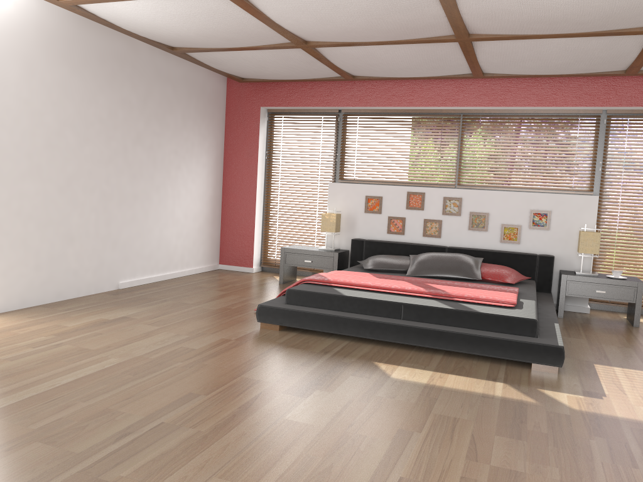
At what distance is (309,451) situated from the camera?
230 cm

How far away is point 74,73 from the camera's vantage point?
4799mm

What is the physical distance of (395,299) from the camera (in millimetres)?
4148

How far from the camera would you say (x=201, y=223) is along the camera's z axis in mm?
6856

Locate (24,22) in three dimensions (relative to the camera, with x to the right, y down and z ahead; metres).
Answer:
(-2.29, -1.68, 4.30)

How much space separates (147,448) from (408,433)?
3.72 ft

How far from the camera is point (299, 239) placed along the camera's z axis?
7104 millimetres

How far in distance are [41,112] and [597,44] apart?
14.7 ft

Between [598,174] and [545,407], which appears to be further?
[598,174]

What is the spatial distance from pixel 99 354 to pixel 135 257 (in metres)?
2.44

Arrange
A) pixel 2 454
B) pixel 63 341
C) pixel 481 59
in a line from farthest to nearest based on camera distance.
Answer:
pixel 481 59 > pixel 63 341 > pixel 2 454

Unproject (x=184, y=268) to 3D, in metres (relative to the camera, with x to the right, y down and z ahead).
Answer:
(-1.62, 0.33, 6.59)

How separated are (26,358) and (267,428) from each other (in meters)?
1.69

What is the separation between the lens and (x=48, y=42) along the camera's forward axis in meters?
4.52

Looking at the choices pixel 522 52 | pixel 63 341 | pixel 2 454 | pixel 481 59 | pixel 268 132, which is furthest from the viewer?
pixel 268 132

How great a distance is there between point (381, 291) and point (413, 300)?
1.08ft

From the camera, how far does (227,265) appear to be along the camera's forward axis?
7.28 m

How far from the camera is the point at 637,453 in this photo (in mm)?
2464

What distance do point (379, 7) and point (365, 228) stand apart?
3.09 meters

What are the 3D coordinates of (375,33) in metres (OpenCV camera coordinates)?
(0.42, -1.62, 4.34)

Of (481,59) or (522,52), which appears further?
(481,59)

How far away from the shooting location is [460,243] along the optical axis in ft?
20.1

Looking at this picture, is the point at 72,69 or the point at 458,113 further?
the point at 458,113
